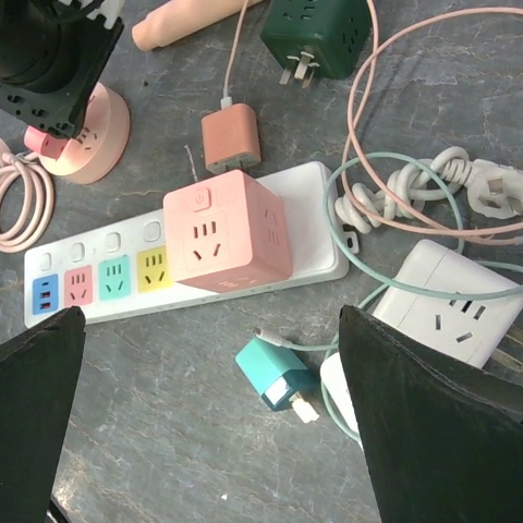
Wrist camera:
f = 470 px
Input: Seen from the camera, in which direction would pushing the white power strip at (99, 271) sideways never bring it nearer to the teal charger: left or right?
A: left B: right
Output: A: left
Input: If the white power strip and the teal charger swapped places, which one would move leftward in the picture, the white power strip or the teal charger?
A: the white power strip B: the teal charger
Output: B: the teal charger
Input: In 'the pink plastic plug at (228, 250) is ___ the camera than the white power strip', which phrase, closer to or farther from, would make the sentence right?
A: closer to B: farther from
Output: A: closer to
Input: If a portrait-mode effect kept the foreground crisp and blurred the background, which of the pink plastic plug or the white power strip would end up blurrier?
A: the white power strip B: the pink plastic plug
Output: A: the white power strip
